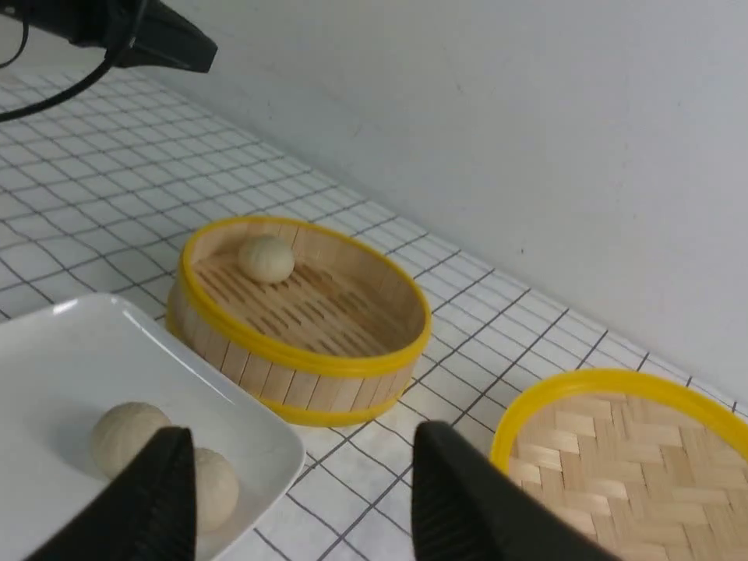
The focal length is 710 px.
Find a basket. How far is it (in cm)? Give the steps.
Location: (312, 337)
Endpoints: (194, 234), (403, 389)
Size in the image = √((403 - 194)² + (389 - 234)²) = 260 px
Real size ≈ 22.3 cm
Distance = focal length · real size / size in the image = 710 · 22.3 / 260 = 60.9 cm
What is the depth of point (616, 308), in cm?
80.1
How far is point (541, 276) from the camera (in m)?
0.844
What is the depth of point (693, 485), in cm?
52.2
